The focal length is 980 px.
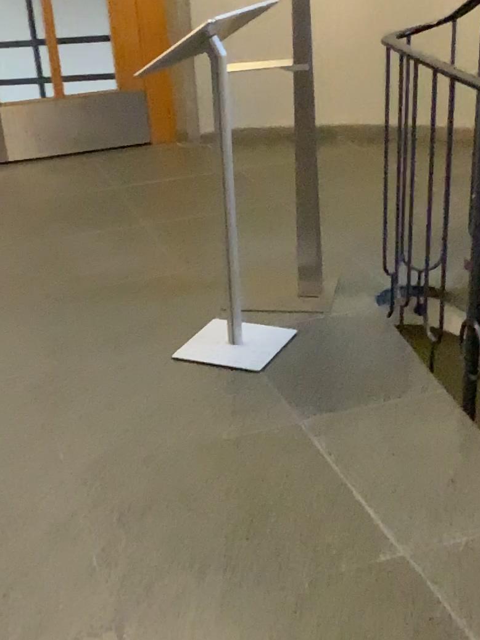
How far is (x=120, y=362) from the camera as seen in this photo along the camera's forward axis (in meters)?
3.26

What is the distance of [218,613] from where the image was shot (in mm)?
2098

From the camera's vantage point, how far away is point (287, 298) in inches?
143

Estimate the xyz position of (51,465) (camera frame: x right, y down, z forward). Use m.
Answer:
(-0.52, 0.40, 2.70)

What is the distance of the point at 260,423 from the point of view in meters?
2.84

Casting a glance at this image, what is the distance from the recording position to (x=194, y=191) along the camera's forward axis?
4957mm

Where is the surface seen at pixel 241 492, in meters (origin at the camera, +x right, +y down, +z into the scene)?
(0.00, 0.45, 2.53)

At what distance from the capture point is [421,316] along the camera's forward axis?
11.4 feet

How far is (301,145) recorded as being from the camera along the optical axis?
11.5 ft

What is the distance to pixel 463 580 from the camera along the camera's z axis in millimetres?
2154

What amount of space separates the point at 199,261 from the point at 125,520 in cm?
183

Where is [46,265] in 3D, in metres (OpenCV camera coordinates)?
(-0.81, -0.23, 4.14)

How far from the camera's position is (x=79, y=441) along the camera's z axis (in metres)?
2.81
